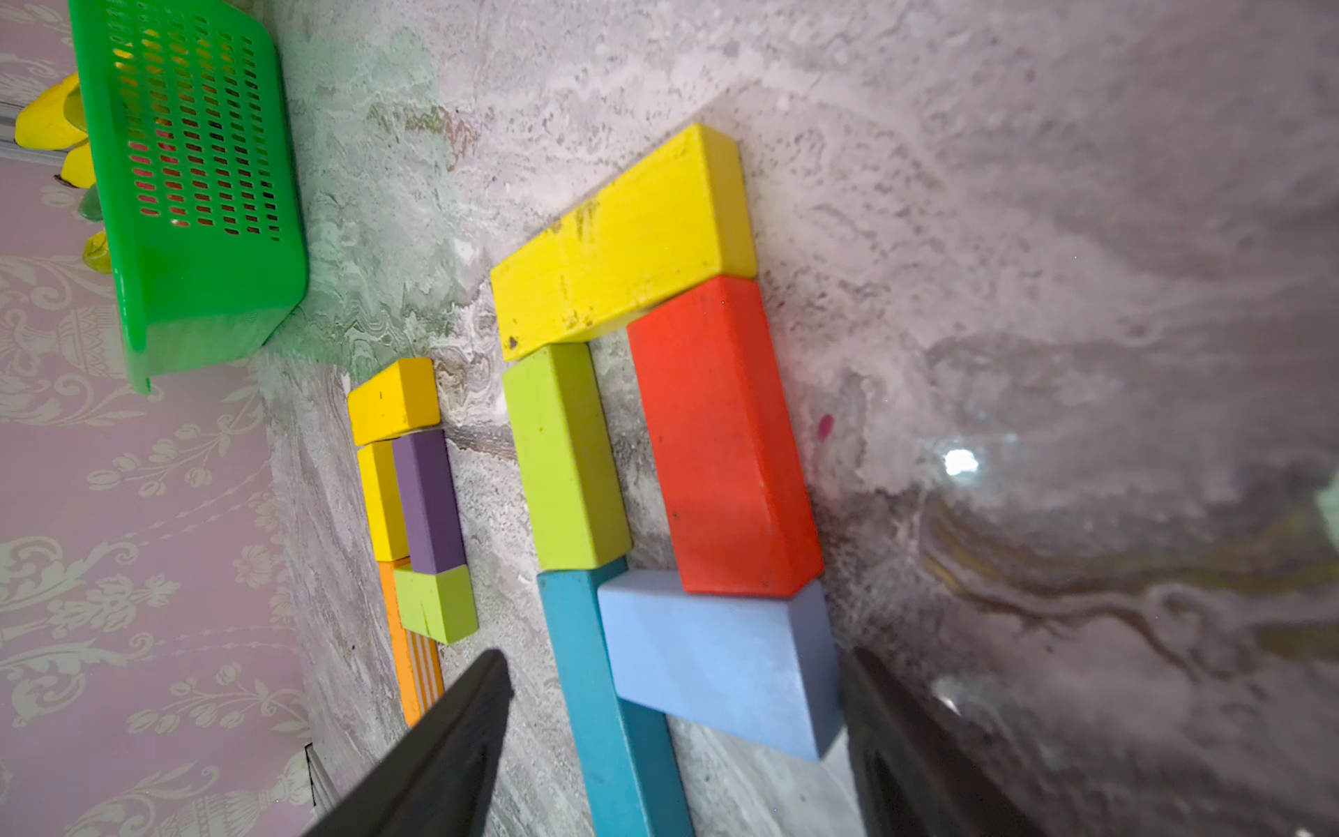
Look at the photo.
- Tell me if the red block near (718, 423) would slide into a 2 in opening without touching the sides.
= yep
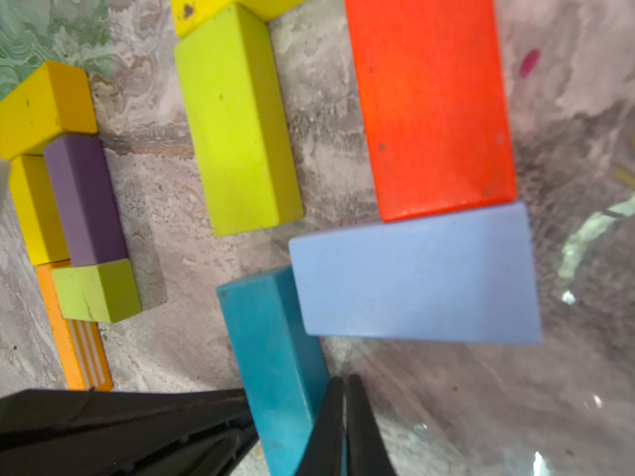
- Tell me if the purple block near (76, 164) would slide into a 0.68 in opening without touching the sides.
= nope
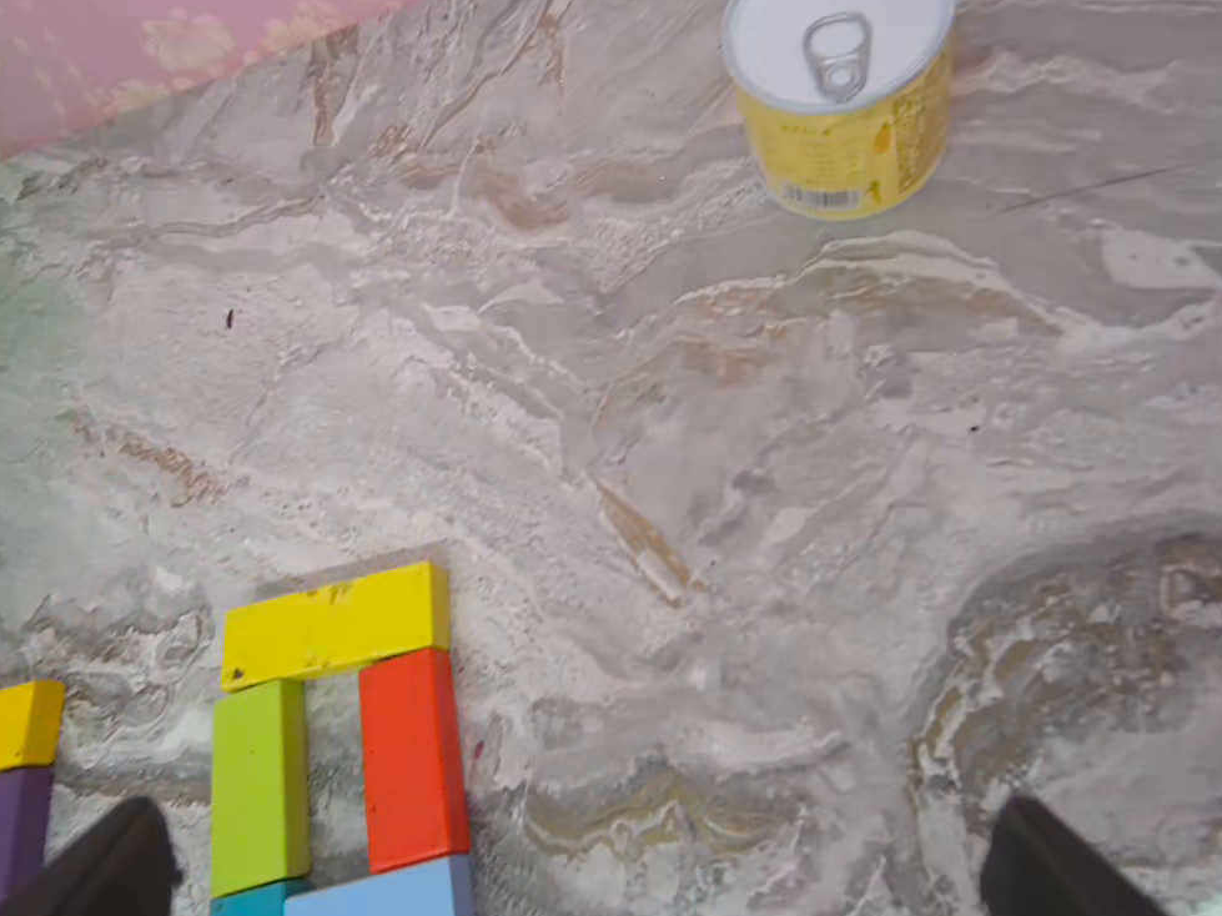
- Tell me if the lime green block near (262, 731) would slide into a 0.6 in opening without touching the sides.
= nope
